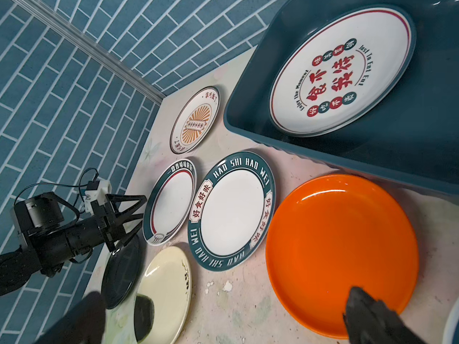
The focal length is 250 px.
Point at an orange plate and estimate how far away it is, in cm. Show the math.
Location: (342, 236)
Edges: (272, 286), (408, 220)
Span in pixels = sqrt((408 - 272)^2 + (286 - 220)^2) = 151 px
Physical span: about 14.8 cm
Depth = focal length * physical span / span in pixels = 250 * 14.8 / 151 = 24.5 cm
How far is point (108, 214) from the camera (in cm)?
47.3
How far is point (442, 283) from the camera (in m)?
0.198
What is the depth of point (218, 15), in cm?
57.2
